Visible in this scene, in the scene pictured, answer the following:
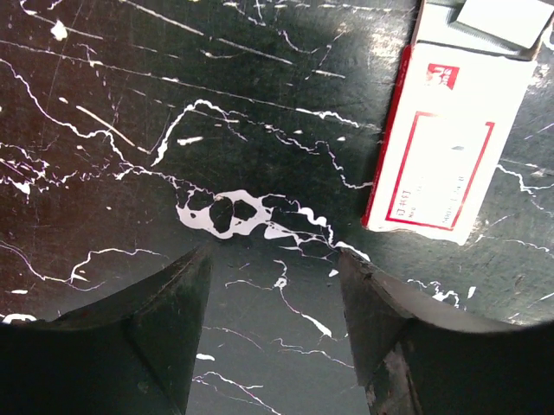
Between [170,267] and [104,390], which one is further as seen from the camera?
[170,267]

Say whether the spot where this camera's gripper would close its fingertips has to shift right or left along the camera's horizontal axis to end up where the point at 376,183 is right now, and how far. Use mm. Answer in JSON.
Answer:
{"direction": "right", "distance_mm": 39}

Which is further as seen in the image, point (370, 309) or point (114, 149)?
point (114, 149)

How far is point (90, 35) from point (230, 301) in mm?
131

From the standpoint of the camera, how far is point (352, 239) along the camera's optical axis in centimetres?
14.9

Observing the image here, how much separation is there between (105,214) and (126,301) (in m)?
0.09

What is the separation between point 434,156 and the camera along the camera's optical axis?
0.394 ft

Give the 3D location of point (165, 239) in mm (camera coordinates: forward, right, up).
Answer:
(162, -54, -14)

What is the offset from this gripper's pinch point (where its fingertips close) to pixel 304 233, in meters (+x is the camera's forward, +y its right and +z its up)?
(0.002, 0.014, 0.009)

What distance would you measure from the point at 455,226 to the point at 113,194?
0.488ft

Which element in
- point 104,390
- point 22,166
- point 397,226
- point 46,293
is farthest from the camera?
point 46,293

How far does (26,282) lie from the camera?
18.6 cm

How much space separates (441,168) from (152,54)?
0.12m

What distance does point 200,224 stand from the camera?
157mm

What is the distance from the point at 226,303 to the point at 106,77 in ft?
0.38

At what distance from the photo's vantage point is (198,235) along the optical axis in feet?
0.52

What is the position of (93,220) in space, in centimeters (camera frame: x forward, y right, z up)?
(16.4, -9.1, -0.5)

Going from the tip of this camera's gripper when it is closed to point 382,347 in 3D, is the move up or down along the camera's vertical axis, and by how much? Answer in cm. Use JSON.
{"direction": "down", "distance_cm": 1.7}

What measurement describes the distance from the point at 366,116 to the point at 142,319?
0.10 m

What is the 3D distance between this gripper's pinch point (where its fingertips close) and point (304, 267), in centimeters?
1.8

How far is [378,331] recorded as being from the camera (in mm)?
92

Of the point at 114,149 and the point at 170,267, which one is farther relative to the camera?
the point at 114,149

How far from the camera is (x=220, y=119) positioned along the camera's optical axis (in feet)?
0.45

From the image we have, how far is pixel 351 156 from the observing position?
0.444 feet

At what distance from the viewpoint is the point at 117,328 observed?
0.06 m

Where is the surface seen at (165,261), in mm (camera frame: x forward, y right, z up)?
(167, -56, -25)

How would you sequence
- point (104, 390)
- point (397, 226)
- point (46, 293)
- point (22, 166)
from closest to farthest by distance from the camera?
1. point (104, 390)
2. point (397, 226)
3. point (22, 166)
4. point (46, 293)
